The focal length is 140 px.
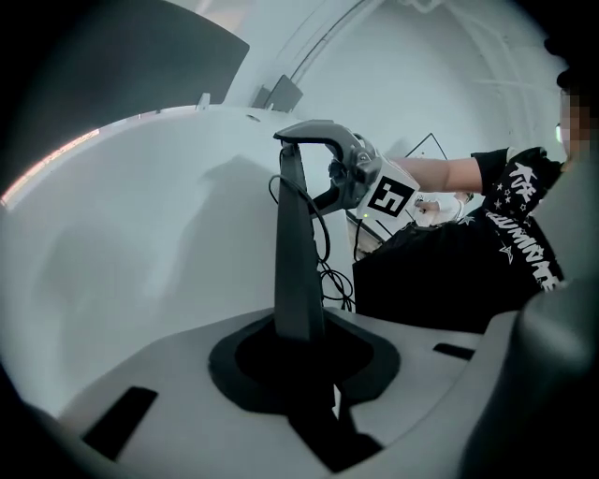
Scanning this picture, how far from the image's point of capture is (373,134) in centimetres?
138.9

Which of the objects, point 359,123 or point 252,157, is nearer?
point 252,157

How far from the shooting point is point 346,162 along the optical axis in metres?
0.178

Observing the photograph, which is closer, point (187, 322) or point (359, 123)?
point (187, 322)

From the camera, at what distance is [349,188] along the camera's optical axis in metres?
0.205

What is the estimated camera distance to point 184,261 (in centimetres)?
11.8

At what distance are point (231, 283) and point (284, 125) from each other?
888mm

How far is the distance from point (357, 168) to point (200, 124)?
384mm

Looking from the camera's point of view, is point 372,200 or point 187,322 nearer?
point 187,322

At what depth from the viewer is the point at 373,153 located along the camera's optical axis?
0.168 meters

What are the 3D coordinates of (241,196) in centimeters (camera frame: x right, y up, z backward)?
(-9.2, 6.7, -21.1)

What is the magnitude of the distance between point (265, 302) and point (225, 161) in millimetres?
258

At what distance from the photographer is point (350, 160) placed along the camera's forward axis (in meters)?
0.177

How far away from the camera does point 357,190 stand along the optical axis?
0.638 ft

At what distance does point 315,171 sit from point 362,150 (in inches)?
14.47

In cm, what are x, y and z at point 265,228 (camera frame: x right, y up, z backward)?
(-5.1, 1.5, -20.8)

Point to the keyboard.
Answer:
[298, 252]

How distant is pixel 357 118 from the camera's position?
128.2 cm
